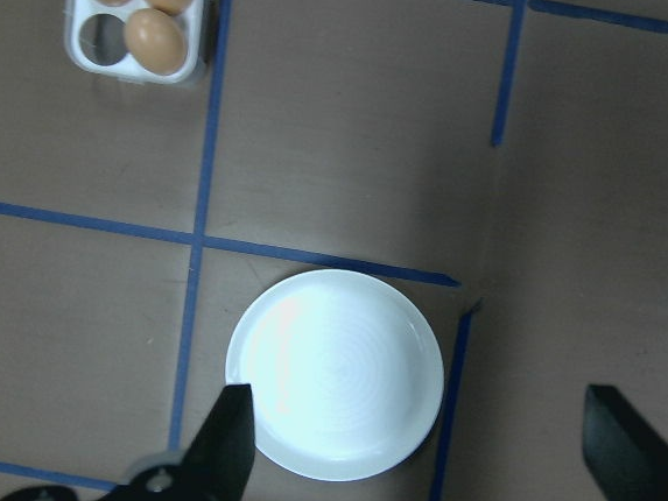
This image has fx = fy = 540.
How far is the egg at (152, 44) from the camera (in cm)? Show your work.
Physical size ≈ 4.0 cm
Opposite edges: (137, 60), (175, 22)
Size in the image = √((175 − 137)² + (60 − 22)²) = 54 px
Distance = focal length × physical size ÷ size in the image = 540 × 4.0 ÷ 54 = 40.0 cm
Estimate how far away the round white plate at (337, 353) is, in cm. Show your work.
Physical size ≈ 18.4 cm
Opposite edges: (292, 278), (383, 470)
Size in the image = √((383 − 292)² + (470 − 278)²) = 212 px
Distance = focal length × physical size ÷ size in the image = 540 × 18.4 ÷ 212 = 46.9 cm
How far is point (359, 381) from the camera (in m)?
0.466
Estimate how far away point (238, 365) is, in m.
0.461
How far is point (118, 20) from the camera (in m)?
0.416
